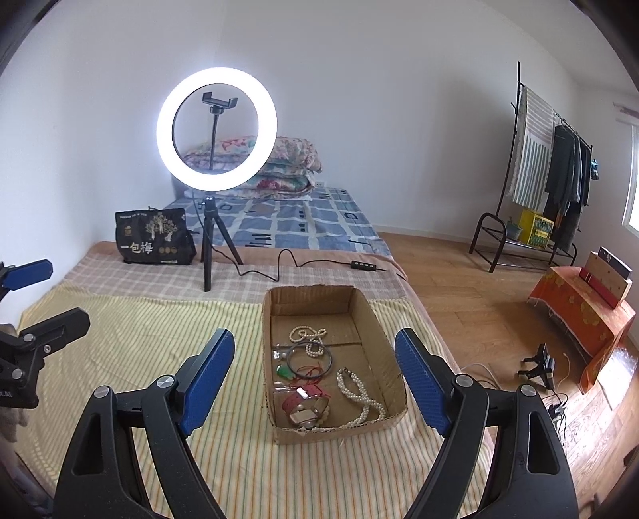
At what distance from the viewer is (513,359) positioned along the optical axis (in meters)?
0.752

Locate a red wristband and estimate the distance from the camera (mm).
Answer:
(306, 397), 245 mm

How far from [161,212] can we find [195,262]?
0.161m

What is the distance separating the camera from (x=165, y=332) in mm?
372

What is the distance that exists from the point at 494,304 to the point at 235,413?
1397 millimetres

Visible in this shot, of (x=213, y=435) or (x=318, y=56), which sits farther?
(x=318, y=56)

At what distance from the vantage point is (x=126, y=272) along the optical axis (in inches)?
19.88

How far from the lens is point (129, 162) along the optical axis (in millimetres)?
695

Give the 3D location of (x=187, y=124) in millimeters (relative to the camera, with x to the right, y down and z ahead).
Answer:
(-712, -790, 1083)

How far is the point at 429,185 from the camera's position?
1.667m

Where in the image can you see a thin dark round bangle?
(310, 358)

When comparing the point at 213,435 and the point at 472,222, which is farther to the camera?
the point at 472,222

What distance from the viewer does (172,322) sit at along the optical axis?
39.4 centimetres

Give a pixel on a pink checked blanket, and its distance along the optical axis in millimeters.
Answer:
(160,279), 506 millimeters

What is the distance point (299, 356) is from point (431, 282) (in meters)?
1.121

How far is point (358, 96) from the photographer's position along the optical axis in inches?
53.07

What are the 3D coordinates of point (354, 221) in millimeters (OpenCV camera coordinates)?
(175, -193, 1056)

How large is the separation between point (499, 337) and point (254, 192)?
1.408 meters

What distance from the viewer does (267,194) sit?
121.2 cm

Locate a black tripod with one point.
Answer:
(217, 129)

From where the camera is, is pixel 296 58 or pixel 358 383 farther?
pixel 296 58

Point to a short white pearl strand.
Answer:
[308,336]

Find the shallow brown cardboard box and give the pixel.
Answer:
(378,331)
